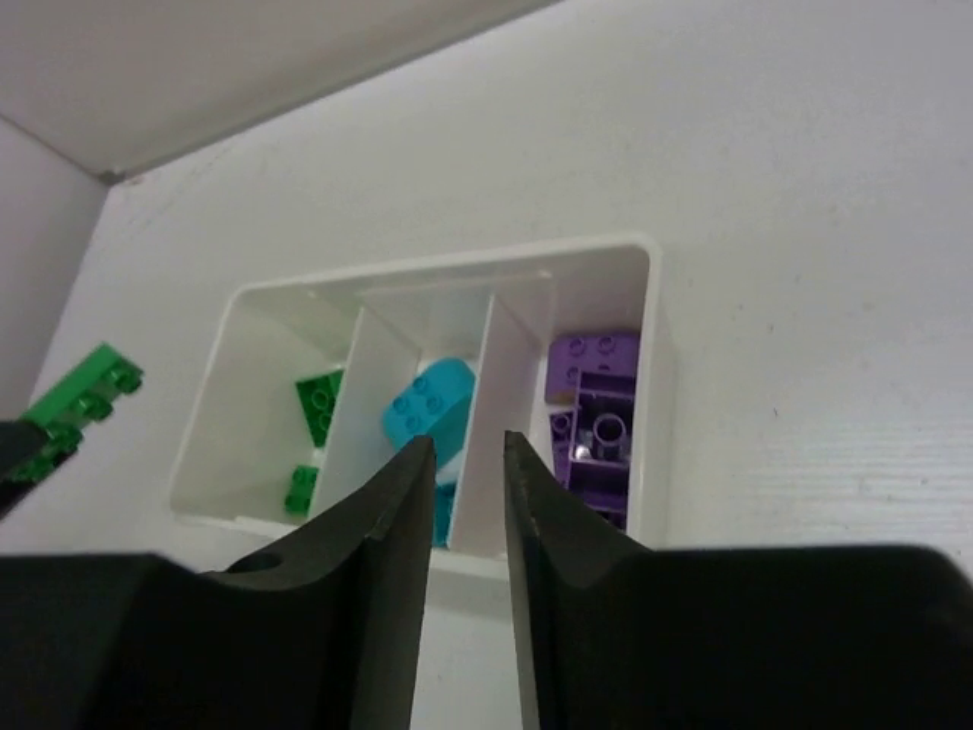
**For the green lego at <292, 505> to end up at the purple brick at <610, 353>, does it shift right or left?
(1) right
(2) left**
(1)

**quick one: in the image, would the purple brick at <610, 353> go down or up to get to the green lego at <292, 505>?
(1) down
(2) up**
(1)

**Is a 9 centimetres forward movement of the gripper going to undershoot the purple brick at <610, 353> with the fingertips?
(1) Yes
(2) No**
(1)

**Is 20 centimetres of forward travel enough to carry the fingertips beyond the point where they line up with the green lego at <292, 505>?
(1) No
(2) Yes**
(2)

